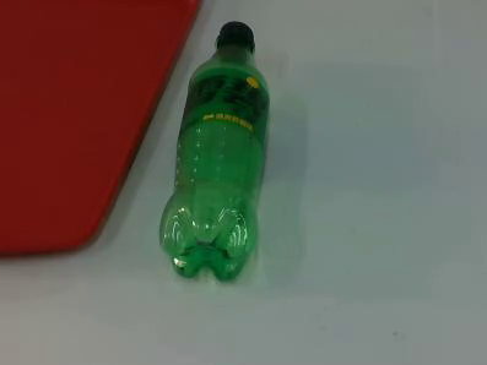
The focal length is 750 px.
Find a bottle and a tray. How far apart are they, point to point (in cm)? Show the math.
Bottle: pixel (209, 219), depth ≈ 46.2 cm
Tray: pixel (42, 44), depth ≈ 65.4 cm
Gap in the image plane ≈ 23.0 cm
Depth gap = 65.4 - 46.2 = 19.2 cm
Straight-line distance = √(gap in the image plane² + depth gap²) = √(23.0² + 19.2²) = 30.0 cm
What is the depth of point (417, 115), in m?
0.595
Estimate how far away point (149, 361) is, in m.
0.451
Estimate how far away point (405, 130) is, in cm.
58.3
